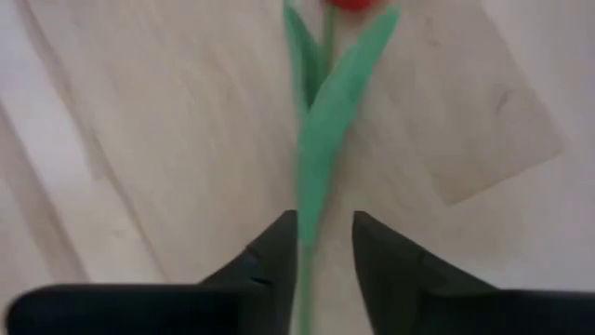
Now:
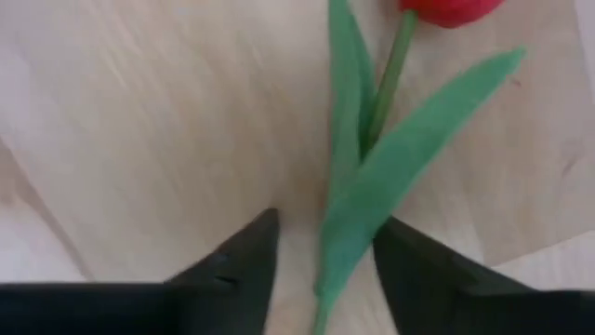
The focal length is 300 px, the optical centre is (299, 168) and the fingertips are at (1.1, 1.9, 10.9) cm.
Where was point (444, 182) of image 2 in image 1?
[393, 135]
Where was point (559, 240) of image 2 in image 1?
[507, 176]
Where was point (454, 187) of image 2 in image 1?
[401, 137]
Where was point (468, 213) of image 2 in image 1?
[416, 157]
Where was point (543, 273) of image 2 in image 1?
[502, 209]
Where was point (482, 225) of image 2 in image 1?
[433, 168]
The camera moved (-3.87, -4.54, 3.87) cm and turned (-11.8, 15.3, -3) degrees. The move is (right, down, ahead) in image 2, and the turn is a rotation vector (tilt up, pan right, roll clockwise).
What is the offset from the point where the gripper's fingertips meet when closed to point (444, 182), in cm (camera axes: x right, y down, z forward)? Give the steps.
Same point in image 1: (393, 135)
Lens distortion: small
Without the rotation = (393, 135) rotated by (11.8, -15.3, 3) degrees = (315, 76)
Disparity in x = 315 - 444 = -129 px
Pixels from centre = 315 - 299 = 16 px
Depth = (focal length × move right - pixels from centre × move ahead) / disparity = (300 × (-3.87) - 16 × 3.87) / (-129) = (-1161 - 61.92) / (-129) = -1222.92 / (-129) = 9.5 cm
Right of the camera = (x - centre x) × depth / focal length = (444 - 299) × 9.5 / 300 = 4.6 cm
Down from the camera = (y - centre y) × depth / focal length = (182 - 168) × 9.5 / 300 = 0.4 cm
Offset = (right, down, depth) - fingertips = (4.6, 0.4, 9.5) - (1.1, 1.9, 10.9) = (3.5, -1.5, -1.4) cm
Between the fingers? no
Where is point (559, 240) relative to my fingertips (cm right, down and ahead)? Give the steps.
Same point in image 1: (507, 176)
Lens distortion: small
Without the rotation = (507, 176) rotated by (11.8, -15.3, 3) degrees = (407, 124)
Disparity in x = 407 - 559 = -152 px
Pixels from centre = 407 - 299 = 108 px
Depth = (focal length × move right - pixels from centre × move ahead) / disparity = (300 × (-3.87) - 108 × 3.87) / (-152) = (-1161 - 417.96) / (-152) = -1578.96 / (-152) = 10.4 cm
Right of the camera = (x - centre x) × depth / focal length = (559 - 299) × 10.4 / 300 = 9.0 cm
Down from the camera = (y - centre y) × depth / focal length = (240 - 168) × 10.4 / 300 = 2.5 cm
Offset = (right, down, depth) - fingertips = (9.0, 2.5, 10.4) - (1.1, 1.9, 10.9) = (7.9, 0.6, -0.5) cm
Between the fingers? no
